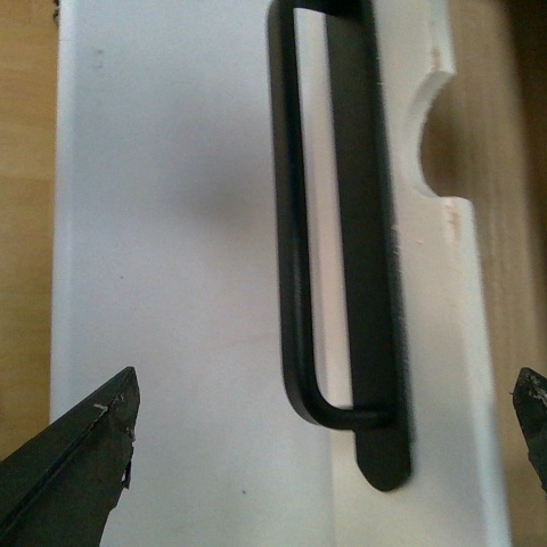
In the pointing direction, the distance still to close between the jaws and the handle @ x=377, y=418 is 2.6 cm.
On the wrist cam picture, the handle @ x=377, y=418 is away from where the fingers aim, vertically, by 4.0 cm down.
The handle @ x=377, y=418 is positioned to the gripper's right.
